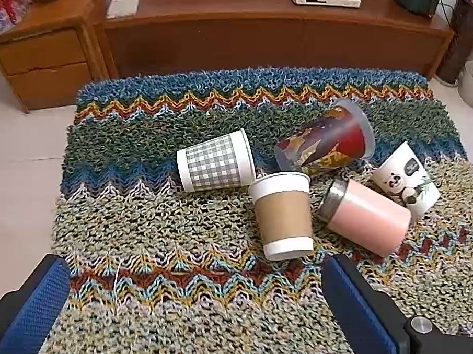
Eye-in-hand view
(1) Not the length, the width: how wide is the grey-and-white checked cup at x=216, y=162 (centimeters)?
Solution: 5.8 centimeters
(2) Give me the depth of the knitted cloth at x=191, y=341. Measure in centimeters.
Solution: 31.0 centimeters
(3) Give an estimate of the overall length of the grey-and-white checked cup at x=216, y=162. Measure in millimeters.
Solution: 87 millimeters
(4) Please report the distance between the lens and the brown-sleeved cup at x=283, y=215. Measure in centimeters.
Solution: 31.8 centimeters
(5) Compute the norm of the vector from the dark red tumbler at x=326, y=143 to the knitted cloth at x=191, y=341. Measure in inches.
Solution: 10.8 inches
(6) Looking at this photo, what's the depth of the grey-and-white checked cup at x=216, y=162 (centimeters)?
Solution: 36.2 centimeters
